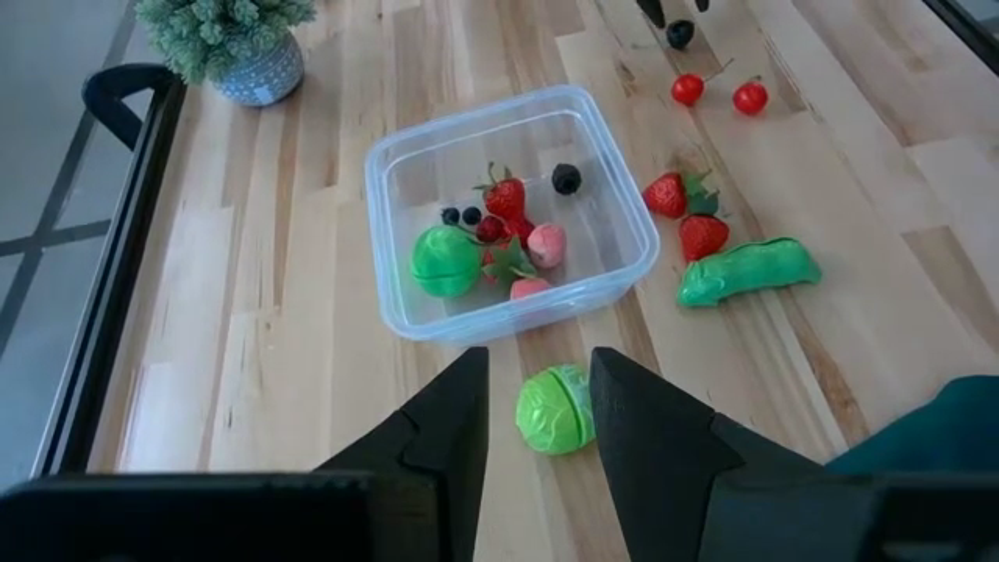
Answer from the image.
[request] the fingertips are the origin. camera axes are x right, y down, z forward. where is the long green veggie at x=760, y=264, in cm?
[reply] [15.5, -3.3, 21.4]
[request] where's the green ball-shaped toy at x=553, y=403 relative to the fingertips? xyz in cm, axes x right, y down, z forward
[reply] [1.8, 4.8, 18.1]
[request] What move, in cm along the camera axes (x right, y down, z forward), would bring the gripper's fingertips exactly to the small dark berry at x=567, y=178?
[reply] [3.9, -10.2, 28.0]
